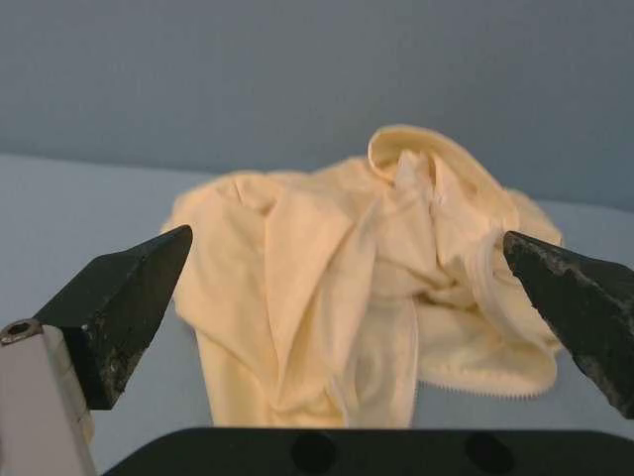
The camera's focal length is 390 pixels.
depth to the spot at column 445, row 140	0.378 m
